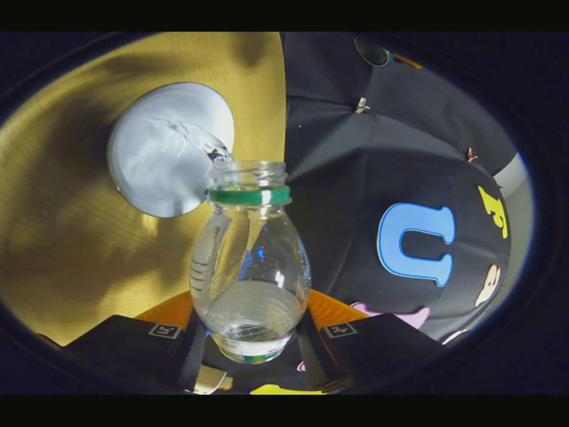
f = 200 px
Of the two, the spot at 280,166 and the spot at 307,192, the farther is the spot at 307,192.
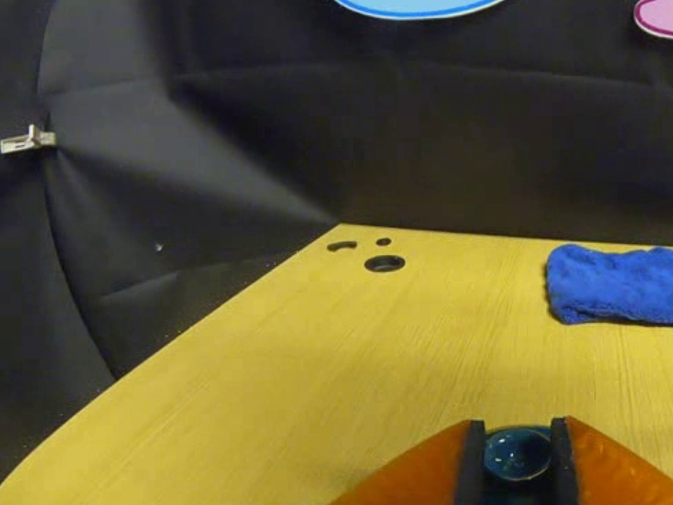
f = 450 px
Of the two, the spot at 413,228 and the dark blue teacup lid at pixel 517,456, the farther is the spot at 413,228.
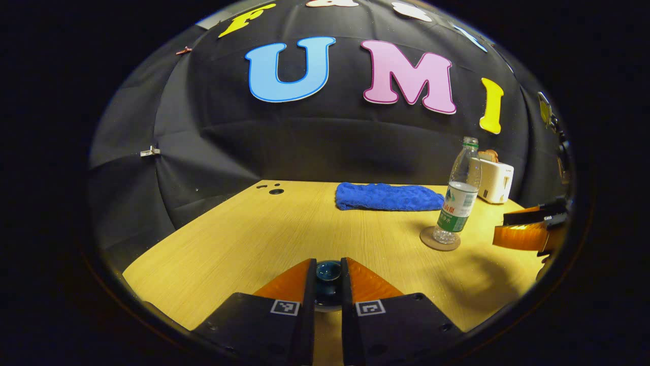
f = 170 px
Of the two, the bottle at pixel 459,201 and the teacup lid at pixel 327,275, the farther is the bottle.
